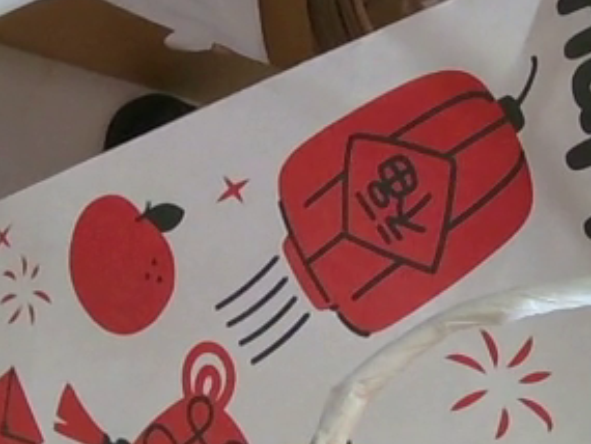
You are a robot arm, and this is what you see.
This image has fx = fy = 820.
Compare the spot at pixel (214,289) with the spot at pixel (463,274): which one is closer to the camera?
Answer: spot at pixel (463,274)
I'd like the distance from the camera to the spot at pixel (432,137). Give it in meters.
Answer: 0.149
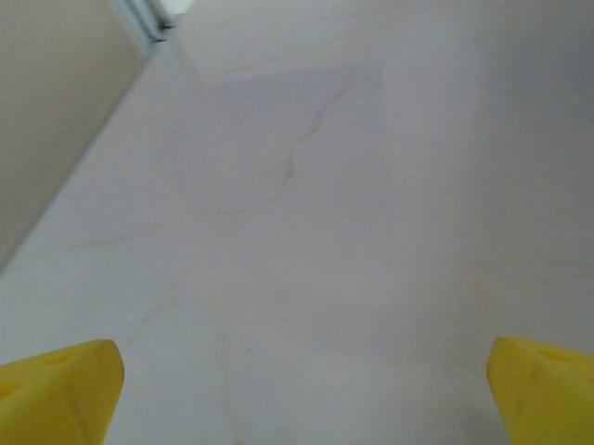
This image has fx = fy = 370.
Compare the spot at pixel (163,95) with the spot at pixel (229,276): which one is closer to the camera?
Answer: spot at pixel (229,276)
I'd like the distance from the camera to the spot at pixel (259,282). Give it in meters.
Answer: 0.175
